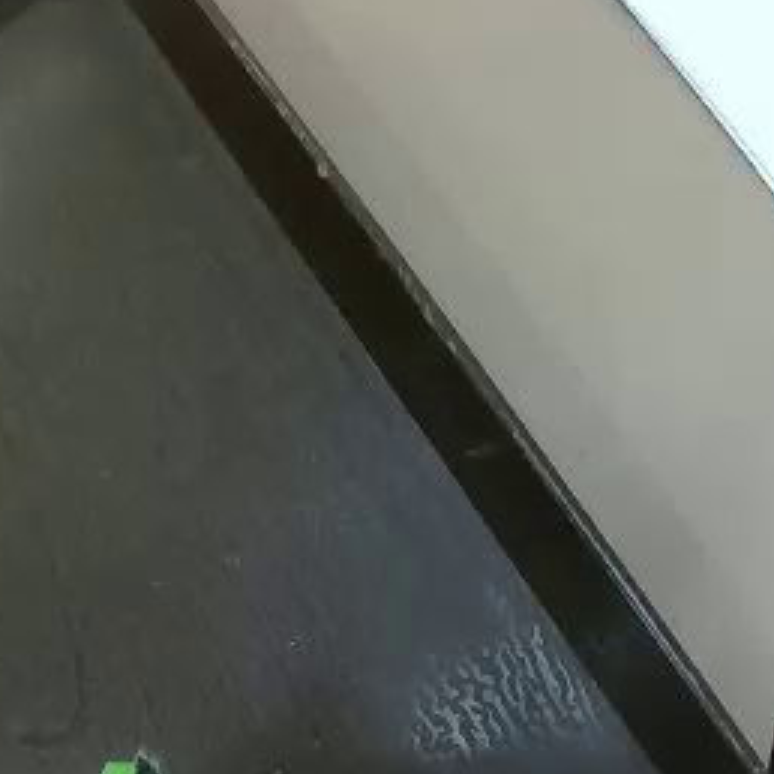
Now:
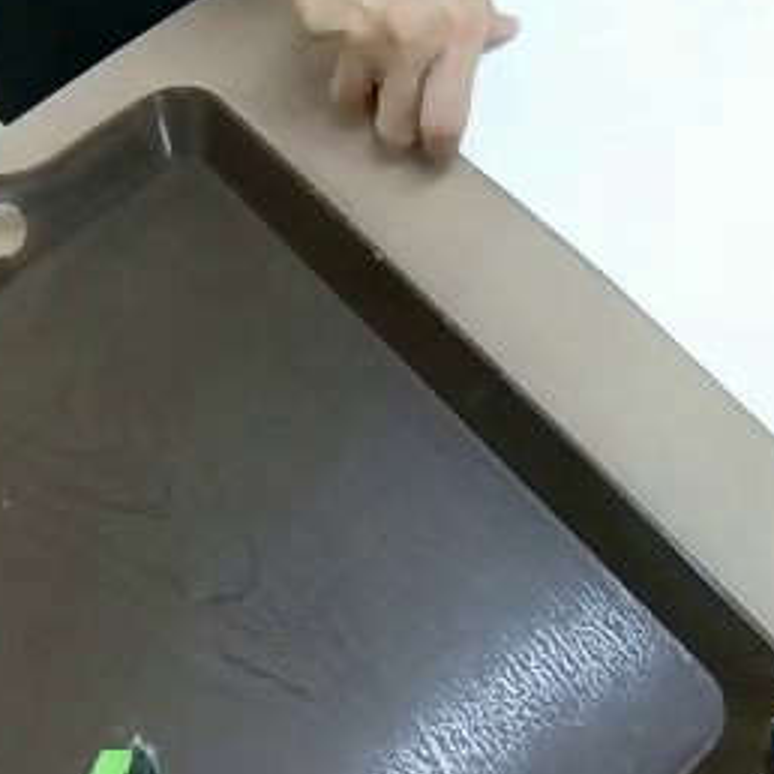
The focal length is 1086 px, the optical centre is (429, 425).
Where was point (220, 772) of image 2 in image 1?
out of view
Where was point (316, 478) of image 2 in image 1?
[200, 562]
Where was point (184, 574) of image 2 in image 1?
out of view
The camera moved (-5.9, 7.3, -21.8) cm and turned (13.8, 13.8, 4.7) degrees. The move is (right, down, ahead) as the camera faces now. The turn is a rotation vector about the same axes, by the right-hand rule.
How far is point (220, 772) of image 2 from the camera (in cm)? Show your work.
In image 1: out of view, so can't triangulate
Depth by eye: about 38.6 cm
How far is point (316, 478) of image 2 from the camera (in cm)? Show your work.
In image 1: (200, 562)
Lens distortion: small
Without the rotation = (200, 562) rotated by (-13.8, -13.8, -4.7) degrees = (-96, 902)
Parallax in y = 902 - 478 = 424 px
Pixels from centre = 902 - 425 = 477 px
Depth = (focal length * move down - pixels from centre * move ahead) / parallax = (1086 * 7.3 - 477 * (-21.8)) / 424 = (7927.8 - (-10398.6)) / 424 = 18326.4 / 424 = 43.2 cm
